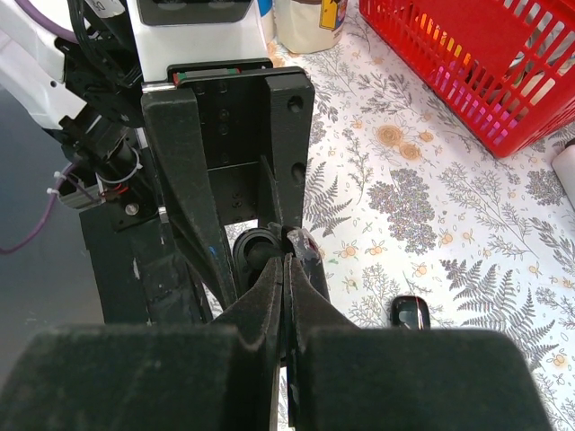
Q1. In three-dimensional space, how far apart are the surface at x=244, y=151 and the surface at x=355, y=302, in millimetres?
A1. 311 millimetres

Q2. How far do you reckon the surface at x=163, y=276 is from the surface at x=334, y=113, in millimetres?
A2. 357 millimetres

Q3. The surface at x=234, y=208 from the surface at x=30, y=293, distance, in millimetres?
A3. 421 millimetres

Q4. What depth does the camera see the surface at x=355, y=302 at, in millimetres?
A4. 443 millimetres

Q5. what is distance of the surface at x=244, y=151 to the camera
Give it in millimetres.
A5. 186 millimetres

